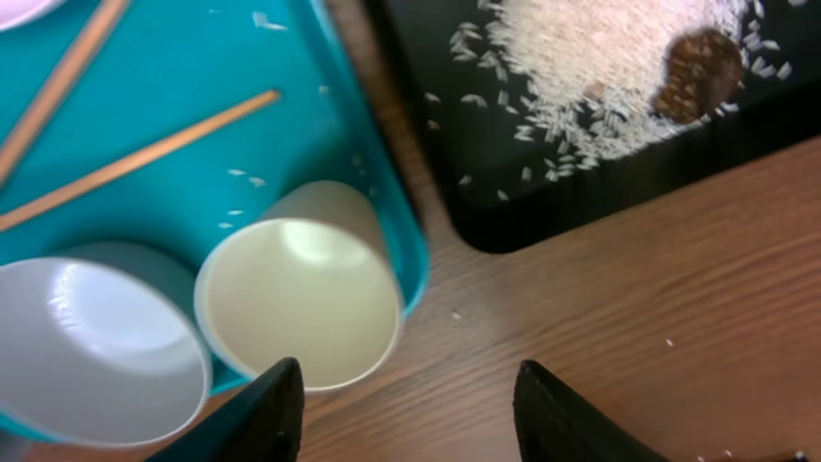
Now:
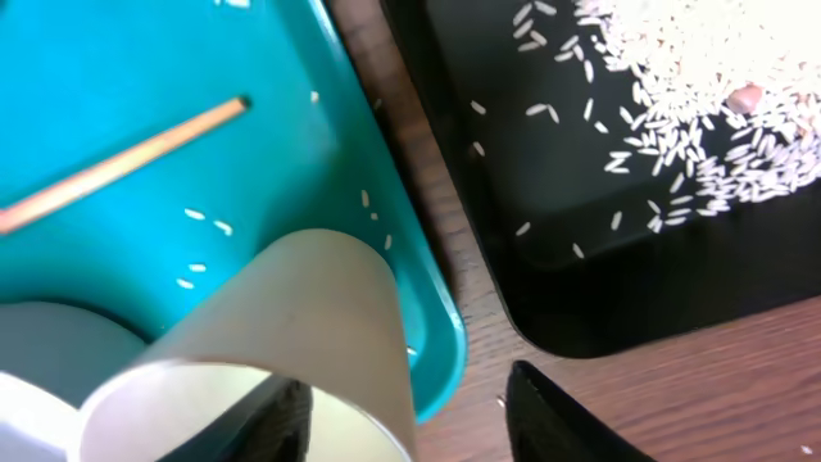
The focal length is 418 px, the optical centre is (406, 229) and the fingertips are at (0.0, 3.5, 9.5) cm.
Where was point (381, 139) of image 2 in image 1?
[369, 117]
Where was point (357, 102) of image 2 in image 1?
[353, 93]
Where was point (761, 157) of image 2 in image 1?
[611, 128]
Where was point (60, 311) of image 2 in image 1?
[132, 246]
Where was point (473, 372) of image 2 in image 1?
[435, 291]
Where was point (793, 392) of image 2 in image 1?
[654, 299]
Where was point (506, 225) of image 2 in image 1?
[454, 177]
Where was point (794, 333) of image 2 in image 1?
[648, 253]
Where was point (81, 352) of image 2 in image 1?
[154, 270]
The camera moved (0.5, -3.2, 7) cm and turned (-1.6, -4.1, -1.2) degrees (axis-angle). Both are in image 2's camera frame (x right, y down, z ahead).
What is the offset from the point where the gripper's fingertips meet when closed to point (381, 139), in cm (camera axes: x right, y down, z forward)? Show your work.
Match in image 1: (369, 117)
Lens distortion: small
Without the rotation = (369, 117) rotated by (1.6, 4.1, 1.2) degrees = (401, 104)
Shift in y = 104 - 139 = -35 px
Pixels from centre = 104 - 229 = -125 px
Depth = (focal length × move down - pixels from centre × move ahead) / shift = (418 × (-3.2) - (-125) × 7) / (-35) = (-1337.6 - (-875)) / (-35) = -462.6 / (-35) = 13.2 cm
Right of the camera = (x - centre x) × depth / focal length = (381 - 406) × 13.2 / 418 = -0.8 cm
Down from the camera = (y - centre y) × depth / focal length = (139 - 229) × 13.2 / 418 = -2.8 cm
From the fingertips = (right, down, depth) - fingertips = (-0.8, -2.8, 13.2) - (0.0, 3.5, 9.5) = (-0.8, -6.3, 3.7) cm
Between the fingers? no
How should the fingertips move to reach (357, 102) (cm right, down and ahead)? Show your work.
Match in image 1: (353, 93)
Lens distortion: small
Without the rotation = (353, 93) rotated by (1.6, 4.1, 1.2) degrees = (386, 80)
Shift in x = 386 - 357 = 29 px
Pixels from centre = 386 - 406 = -20 px
Depth = (focal length × move right - pixels from centre × move ahead) / shift = (418 × 0.5 - (-20) × 7) / 29 = (209 - (-140)) / 29 = 349 / 29 = 12.0 cm
Right of the camera = (x - centre x) × depth / focal length = (357 - 406) × 12.0 / 418 = -1.4 cm
Down from the camera = (y - centre y) × depth / focal length = (102 - 229) × 12.0 / 418 = -3.6 cm
From the fingertips = (right, down, depth) - fingertips = (-1.4, -3.6, 12.0) - (0.0, 3.5, 9.5) = (-1.4, -7.1, 2.5) cm
Between the fingers? no
